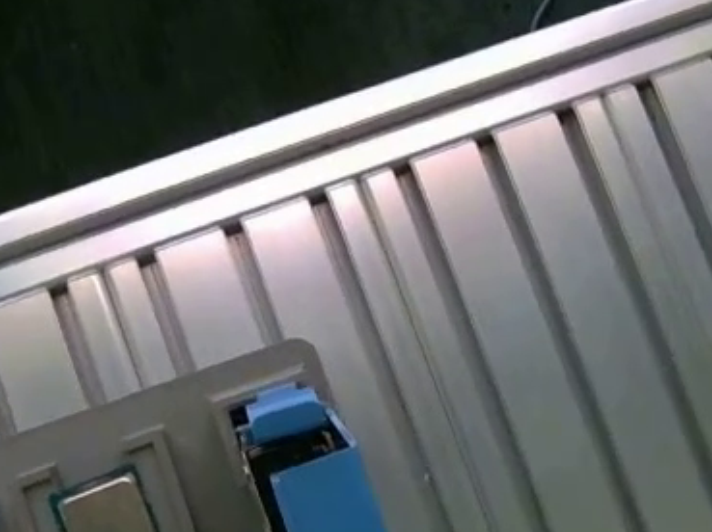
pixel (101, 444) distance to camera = 29.9 cm.
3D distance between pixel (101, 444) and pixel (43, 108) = 96.0 cm.
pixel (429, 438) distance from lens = 32.7 cm.
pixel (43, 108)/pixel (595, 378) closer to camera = Pixel (595, 378).
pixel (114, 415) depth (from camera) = 30.3 cm.
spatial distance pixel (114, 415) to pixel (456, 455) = 14.5 cm.
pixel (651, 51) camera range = 36.8 cm.
